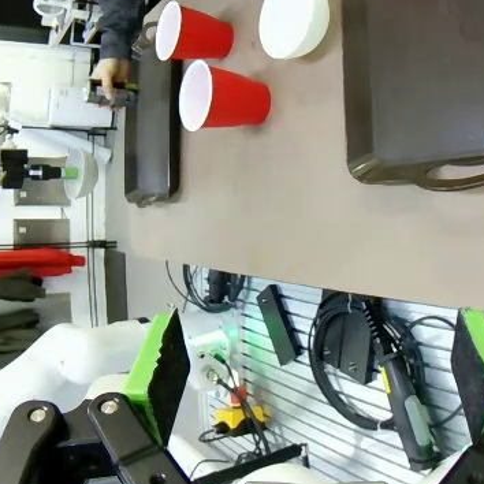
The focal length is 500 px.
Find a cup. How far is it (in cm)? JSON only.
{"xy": [216, 99], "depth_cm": 64.0}
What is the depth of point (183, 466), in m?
1.109
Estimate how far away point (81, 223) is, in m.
3.953
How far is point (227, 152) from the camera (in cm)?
80.7
